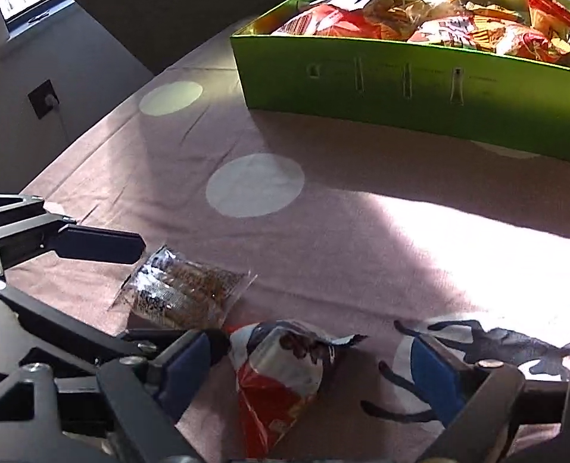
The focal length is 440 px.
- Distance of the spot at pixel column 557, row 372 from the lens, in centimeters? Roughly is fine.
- 17 cm
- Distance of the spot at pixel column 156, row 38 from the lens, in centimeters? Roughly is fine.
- 88 cm
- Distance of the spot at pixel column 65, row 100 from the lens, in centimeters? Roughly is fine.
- 116 cm
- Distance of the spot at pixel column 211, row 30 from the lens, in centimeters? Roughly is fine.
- 80 cm
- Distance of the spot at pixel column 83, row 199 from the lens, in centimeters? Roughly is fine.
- 33 cm
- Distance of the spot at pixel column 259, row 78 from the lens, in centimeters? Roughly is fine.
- 35 cm
